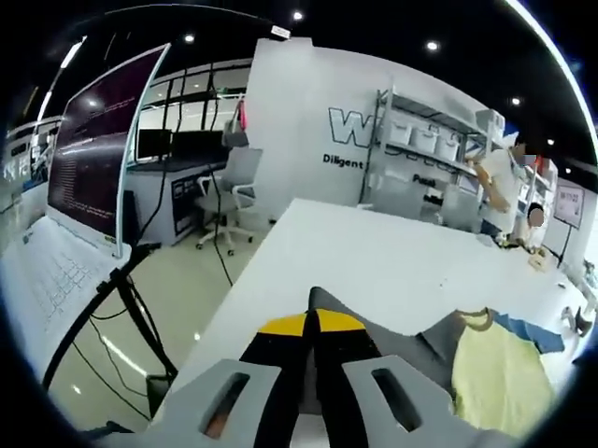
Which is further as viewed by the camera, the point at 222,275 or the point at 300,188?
the point at 300,188

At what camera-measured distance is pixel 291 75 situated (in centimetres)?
203.1

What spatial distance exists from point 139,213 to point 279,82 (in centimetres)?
225.8

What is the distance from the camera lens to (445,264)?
20.53 inches

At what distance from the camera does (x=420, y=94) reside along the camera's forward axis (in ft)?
6.573

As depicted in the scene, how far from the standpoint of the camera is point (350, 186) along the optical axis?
100.58 inches

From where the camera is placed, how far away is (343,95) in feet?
7.083

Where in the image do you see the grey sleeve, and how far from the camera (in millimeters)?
[392,340], 226 millimeters

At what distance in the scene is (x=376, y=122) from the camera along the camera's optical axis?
2198 mm

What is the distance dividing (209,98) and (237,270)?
3019 millimetres

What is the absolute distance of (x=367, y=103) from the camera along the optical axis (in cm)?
216.5

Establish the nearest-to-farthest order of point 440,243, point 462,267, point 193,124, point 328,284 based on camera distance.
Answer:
point 328,284
point 462,267
point 440,243
point 193,124

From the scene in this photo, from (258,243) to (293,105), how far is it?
1758 mm

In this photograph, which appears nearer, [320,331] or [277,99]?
[320,331]

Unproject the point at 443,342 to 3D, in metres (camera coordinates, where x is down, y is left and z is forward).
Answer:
(0.211, -0.247, 0.238)

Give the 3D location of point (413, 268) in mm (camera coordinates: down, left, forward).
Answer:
(126, -307, 486)

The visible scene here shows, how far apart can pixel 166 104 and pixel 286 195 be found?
323.4 centimetres

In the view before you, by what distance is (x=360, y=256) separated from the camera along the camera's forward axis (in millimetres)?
523
